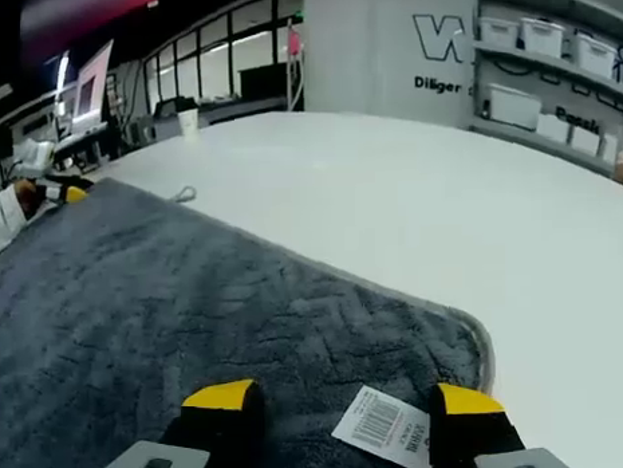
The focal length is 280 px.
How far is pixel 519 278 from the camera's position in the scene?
0.170 meters

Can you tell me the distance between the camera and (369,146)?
51.2 centimetres

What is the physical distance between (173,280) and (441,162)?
1.388 feet

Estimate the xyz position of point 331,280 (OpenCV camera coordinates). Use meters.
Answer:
(0.013, 0.030, 0.181)

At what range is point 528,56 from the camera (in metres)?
1.127

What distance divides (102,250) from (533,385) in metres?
0.372

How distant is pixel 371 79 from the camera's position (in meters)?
2.432

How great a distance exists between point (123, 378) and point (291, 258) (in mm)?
141

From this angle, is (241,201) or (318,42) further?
(318,42)

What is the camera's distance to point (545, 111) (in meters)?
1.584

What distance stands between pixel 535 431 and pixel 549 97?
8.637ft

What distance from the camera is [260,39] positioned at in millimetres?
3582

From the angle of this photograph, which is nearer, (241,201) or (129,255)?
(129,255)

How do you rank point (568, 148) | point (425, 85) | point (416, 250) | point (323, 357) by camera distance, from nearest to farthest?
1. point (323, 357)
2. point (416, 250)
3. point (568, 148)
4. point (425, 85)

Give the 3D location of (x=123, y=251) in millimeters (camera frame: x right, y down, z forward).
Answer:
(-186, 13, 236)

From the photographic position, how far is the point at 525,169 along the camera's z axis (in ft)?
1.423

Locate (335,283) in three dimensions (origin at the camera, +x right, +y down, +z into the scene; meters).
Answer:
(0.015, 0.032, 0.179)

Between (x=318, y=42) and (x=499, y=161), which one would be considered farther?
(x=318, y=42)

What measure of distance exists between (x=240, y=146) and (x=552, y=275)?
57.8cm

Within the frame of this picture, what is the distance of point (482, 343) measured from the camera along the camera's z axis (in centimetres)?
12.3

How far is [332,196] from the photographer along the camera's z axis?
12.05 inches

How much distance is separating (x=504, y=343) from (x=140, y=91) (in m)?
8.471

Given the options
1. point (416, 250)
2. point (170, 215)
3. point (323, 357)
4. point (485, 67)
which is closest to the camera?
point (323, 357)
